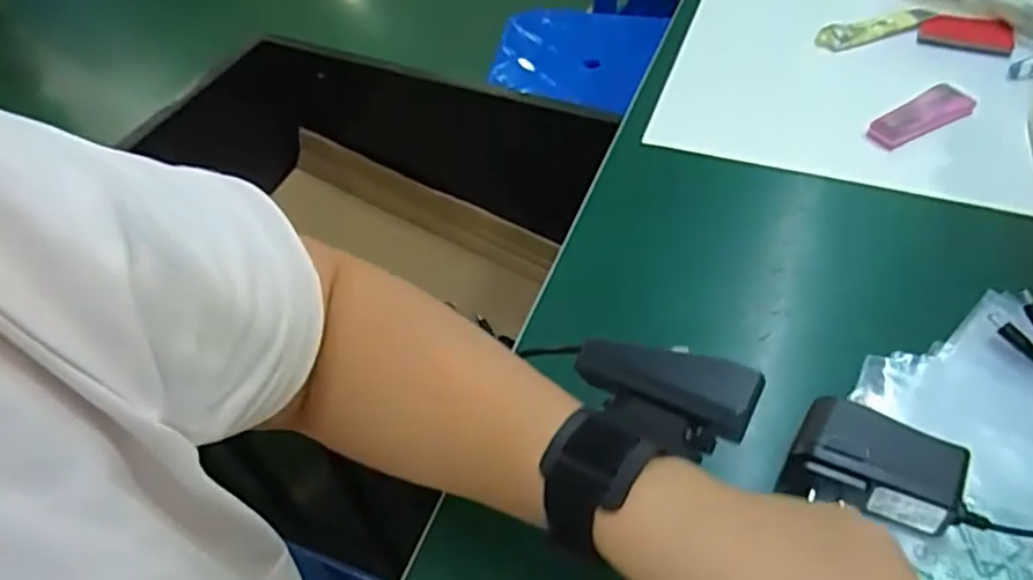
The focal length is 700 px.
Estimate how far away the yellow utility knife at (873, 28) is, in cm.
58.1
